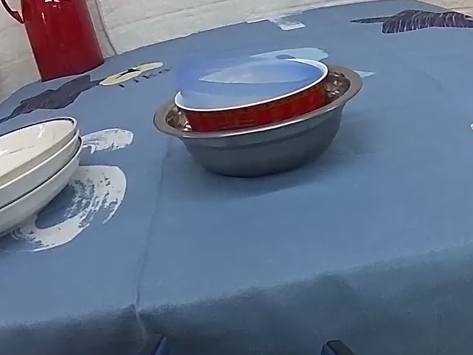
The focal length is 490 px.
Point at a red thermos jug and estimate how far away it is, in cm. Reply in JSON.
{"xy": [55, 16], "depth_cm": 83.5}
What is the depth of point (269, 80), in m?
0.325
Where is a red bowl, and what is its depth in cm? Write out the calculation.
Location: (288, 107)
Endpoints: (189, 123), (325, 96)
Size in the image = sqrt((325 - 189)**2 + (123 - 96)**2) = 139 px
Actual size ~ 8.8 cm
Distance from the camera = focal length * actual size / size in the image = 490 * 8.8 / 139 = 31.0 cm
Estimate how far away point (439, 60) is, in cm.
47.7
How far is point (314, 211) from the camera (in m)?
0.269
